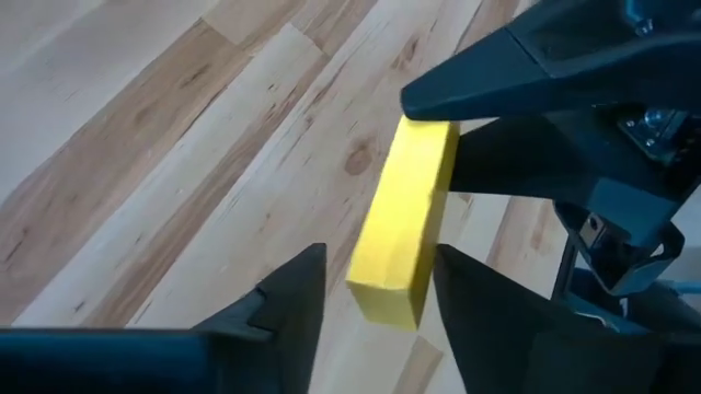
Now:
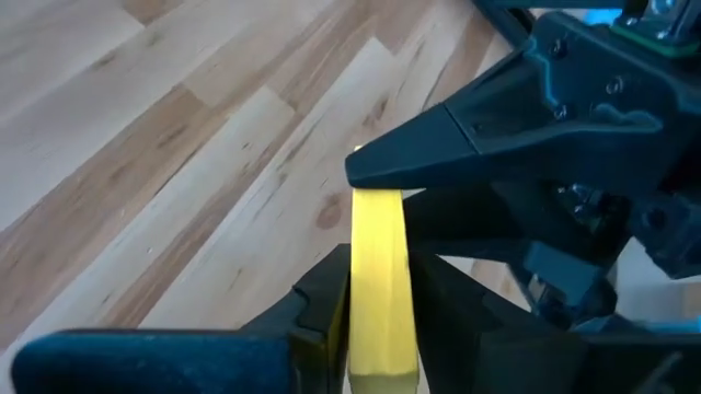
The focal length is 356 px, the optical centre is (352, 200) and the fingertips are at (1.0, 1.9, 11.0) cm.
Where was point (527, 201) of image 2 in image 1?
[590, 136]
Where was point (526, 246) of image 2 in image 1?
[591, 184]
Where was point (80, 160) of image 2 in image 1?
[105, 99]
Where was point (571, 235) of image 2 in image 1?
[641, 170]
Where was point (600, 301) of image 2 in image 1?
[662, 244]
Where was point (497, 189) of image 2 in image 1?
[556, 124]
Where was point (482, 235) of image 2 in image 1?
[541, 174]
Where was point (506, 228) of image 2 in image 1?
[568, 165]
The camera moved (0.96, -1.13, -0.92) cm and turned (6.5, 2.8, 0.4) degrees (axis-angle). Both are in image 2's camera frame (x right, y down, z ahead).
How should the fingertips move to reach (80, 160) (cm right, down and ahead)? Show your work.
In image 1: (105, 99)
Lens distortion: small
With the camera's turn undone = (105, 99) rotated by (-6.5, -2.8, -0.4) degrees = (85, 140)
Disparity in y = 140 - 160 = -20 px
Pixels from centre = 140 - 200 = -60 px
Depth = (focal length × move down - pixels from centre × move ahead) / disparity = (356 × (-1.13) - (-60) × (-0.92)) / (-20) = (-402.28 - 55.2) / (-20) = -457.48 / (-20) = 22.9 cm
Right of the camera ≈ -17.8 cm
Down from the camera ≈ -2.6 cm
From the fingertips = (right, down, depth) - fingertips = (-17.8, -2.6, 22.9) - (1.0, 1.9, 11.0) = (-18.8, -4.5, 11.9) cm
If I closed now, would that point be between the fingertips? no
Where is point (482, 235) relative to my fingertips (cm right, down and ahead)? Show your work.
In image 1: (541, 174)
Lens distortion: small
With the camera's turn undone = (541, 174) rotated by (-6.5, -2.8, -0.4) degrees = (519, 213)
Disparity in x = 519 - 482 = 37 px
Pixels from centre = 519 - 352 = 167 px
Depth = (focal length × move right - pixels from centre × move ahead) / disparity = (356 × 0.96 - 167 × (-0.92)) / 37 = (341.76 - (-153.64)) / 37 = 495.4 / 37 = 13.4 cm
Right of the camera = (x - centre x) × depth / focal length = (482 - 352) × 13.4 / 356 = 4.9 cm
Down from the camera = (y - centre y) × depth / focal length = (235 - 200) × 13.4 / 356 = 1.3 cm
From the fingertips = (right, down, depth) - fingertips = (4.9, 1.3, 13.4) - (1.0, 1.9, 11.0) = (3.9, -0.6, 2.4) cm
If I closed now, would that point be between the fingertips? no
